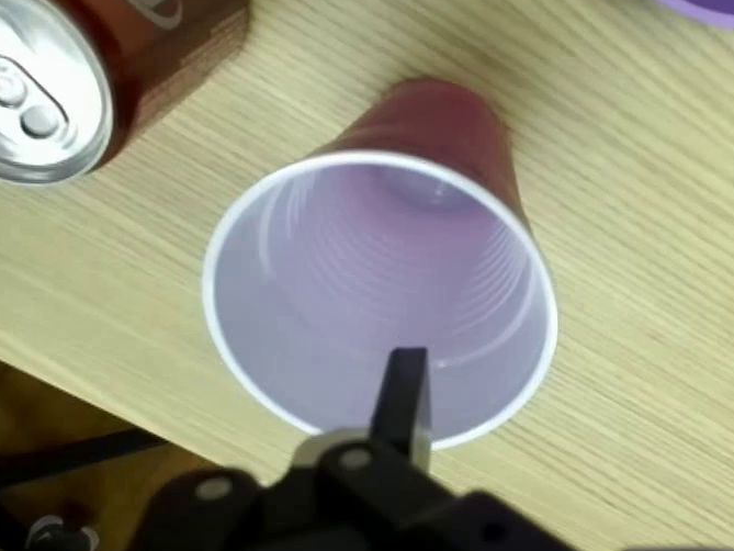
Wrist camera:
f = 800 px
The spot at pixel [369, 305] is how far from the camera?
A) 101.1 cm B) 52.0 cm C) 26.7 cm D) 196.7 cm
C) 26.7 cm
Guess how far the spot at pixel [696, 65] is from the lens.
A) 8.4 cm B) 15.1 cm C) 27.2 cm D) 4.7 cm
C) 27.2 cm
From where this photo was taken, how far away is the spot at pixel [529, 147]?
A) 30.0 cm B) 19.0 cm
A) 30.0 cm
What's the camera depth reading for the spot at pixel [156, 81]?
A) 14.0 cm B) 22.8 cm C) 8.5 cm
B) 22.8 cm
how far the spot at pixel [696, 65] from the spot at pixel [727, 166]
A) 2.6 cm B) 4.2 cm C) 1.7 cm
B) 4.2 cm
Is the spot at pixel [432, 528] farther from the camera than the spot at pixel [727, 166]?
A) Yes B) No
B) No
